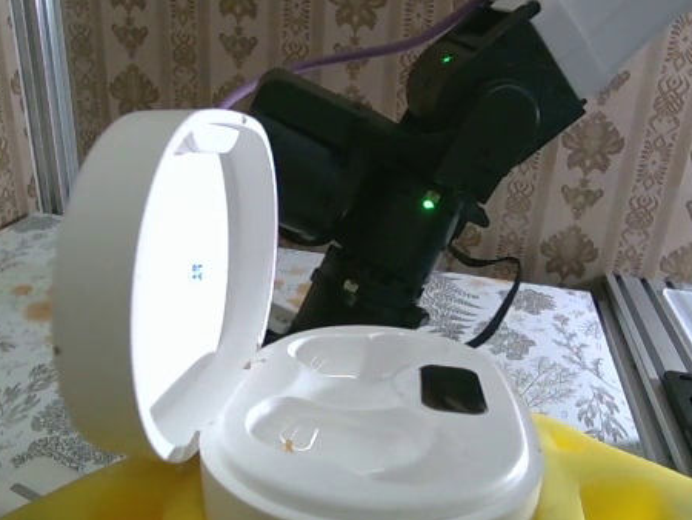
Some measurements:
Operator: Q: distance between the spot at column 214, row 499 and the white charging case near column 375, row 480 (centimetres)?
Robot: Around 1.7cm.
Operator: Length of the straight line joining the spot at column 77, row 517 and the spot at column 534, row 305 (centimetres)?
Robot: Around 61.9cm.
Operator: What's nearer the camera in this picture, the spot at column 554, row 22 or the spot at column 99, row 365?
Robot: The spot at column 99, row 365.
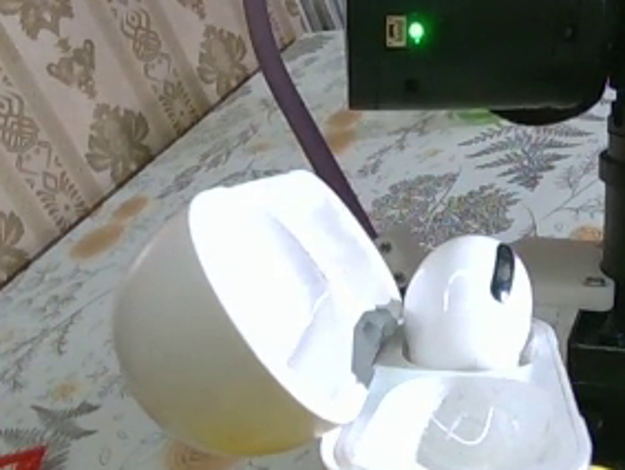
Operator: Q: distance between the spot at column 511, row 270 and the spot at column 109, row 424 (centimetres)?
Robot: Around 39.6cm.
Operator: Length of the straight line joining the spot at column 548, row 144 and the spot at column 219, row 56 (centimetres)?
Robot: Around 38.7cm.
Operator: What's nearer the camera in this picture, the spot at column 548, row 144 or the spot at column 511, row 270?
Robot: The spot at column 511, row 270.
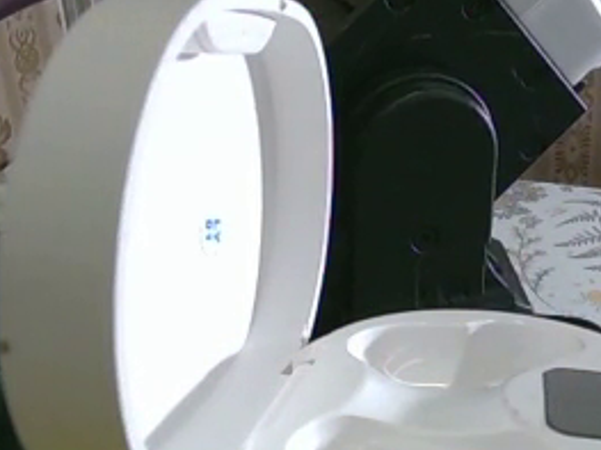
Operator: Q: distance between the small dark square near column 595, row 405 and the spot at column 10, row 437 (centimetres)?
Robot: Around 16.4cm.
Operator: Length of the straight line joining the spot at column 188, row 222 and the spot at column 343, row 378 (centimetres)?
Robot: Around 2.1cm.
